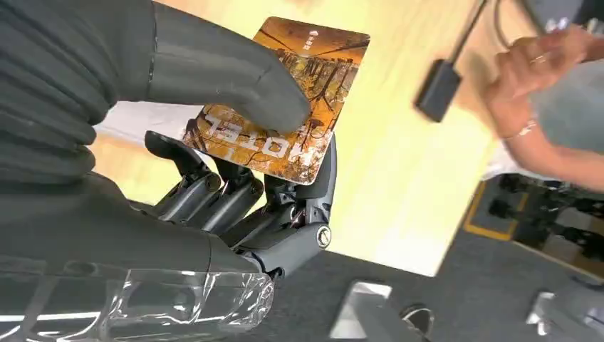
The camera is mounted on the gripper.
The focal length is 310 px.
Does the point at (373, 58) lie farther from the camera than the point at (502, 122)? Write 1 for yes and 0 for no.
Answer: 0
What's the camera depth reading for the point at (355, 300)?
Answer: The depth is 56.8 inches.
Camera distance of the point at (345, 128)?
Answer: It's roughly 14.0 inches from the lens.
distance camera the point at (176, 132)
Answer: I'd estimate 10.4 inches.
